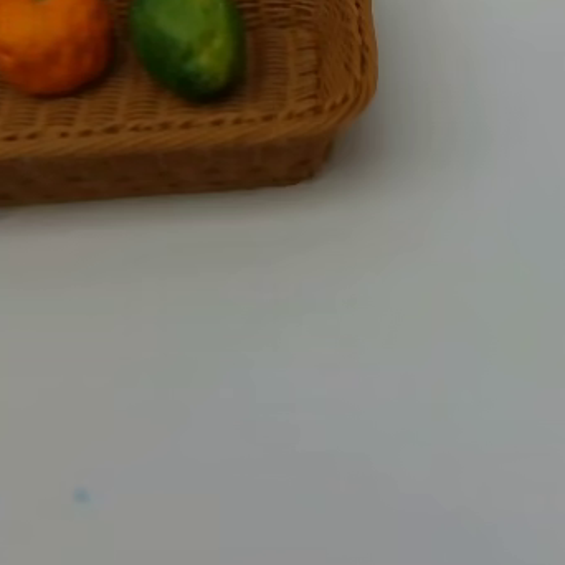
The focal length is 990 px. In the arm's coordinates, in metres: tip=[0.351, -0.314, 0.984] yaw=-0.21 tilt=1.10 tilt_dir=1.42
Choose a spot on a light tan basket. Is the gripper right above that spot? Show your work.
Light tan basket: at (96, 141)
Spot straight below the gripper: below the image
Error right in the image: about -0.134 m
Error up in the image: about 0.297 m
Image right, in the arm's axes = (cos(yaw), sin(yaw)) = (cos(-0.21), sin(-0.21)) = (0.978, -0.208)
Image up, in the arm's axes = (-sin(yaw), cos(yaw)) = (0.208, 0.978)
Move = error right * image right + error up * image up = -0.134 * (0.978, -0.208) + 0.297 * (0.208, 0.978) = (-0.069, 0.318) m
Goal = tip + move = (0.351, -0.314) + (-0.069, 0.318) = (0.282, 0.004) m
Length of the move = sqrt((-0.069)^2 + 0.318^2) = 0.325 m
Lined up (within 0.02 m)? 0.325 >= 0.02, so no
